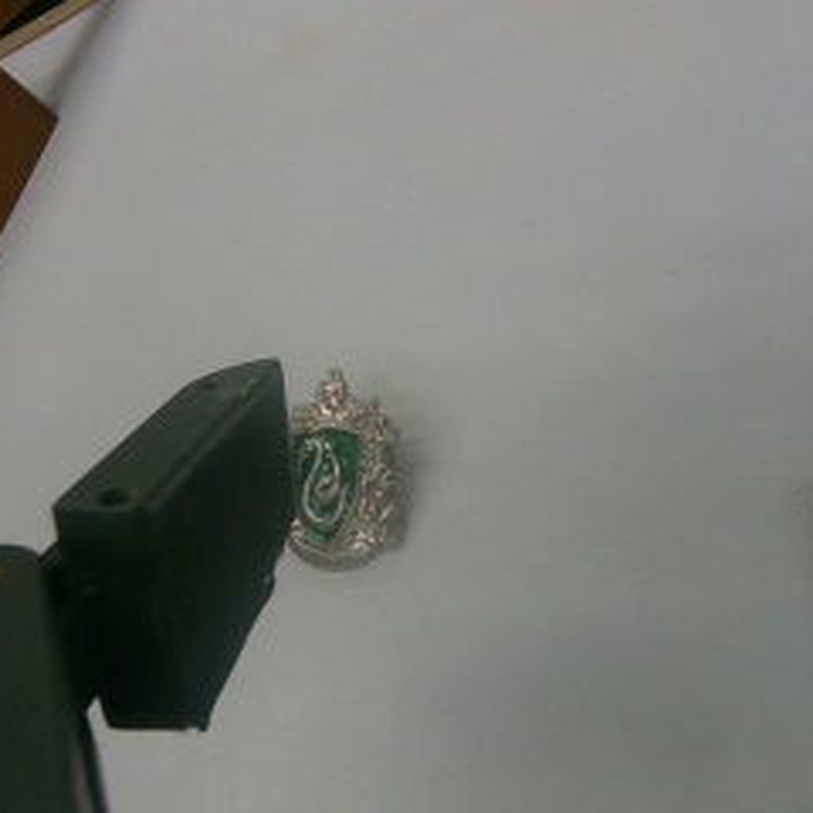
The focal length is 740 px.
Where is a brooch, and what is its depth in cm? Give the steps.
Pixel: (340, 431)
Opposite edges: (341, 567), (346, 384)
Size in the image = sqrt((346 - 341)^2 + (567 - 384)^2) = 183 px
Real size: about 3.9 cm
Distance = focal length * real size / size in the image = 740 * 3.9 / 183 = 15.8 cm
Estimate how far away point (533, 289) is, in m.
0.165
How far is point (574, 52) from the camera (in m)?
0.202
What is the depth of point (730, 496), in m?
0.124
